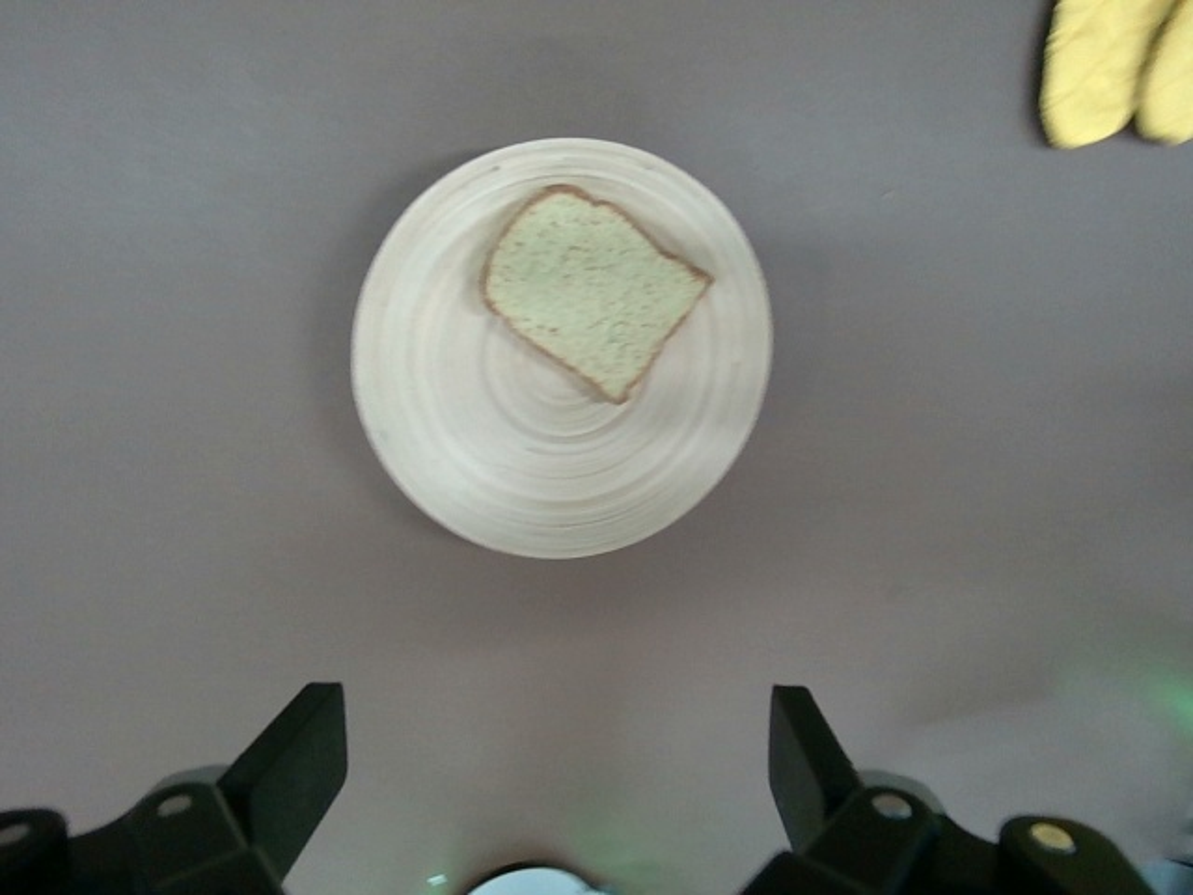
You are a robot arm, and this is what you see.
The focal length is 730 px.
- Estimate the bread at (578, 278)'s real width, not how big it looks in the image. Measure in centimetres.
- 13.8 cm
- Find the true width of the plate at (491, 437). Measure in centimetres.
- 29.9 cm
- I want to know how far the plate at (491, 437) is from the camera. Measure in centimetres.
- 54.0 cm
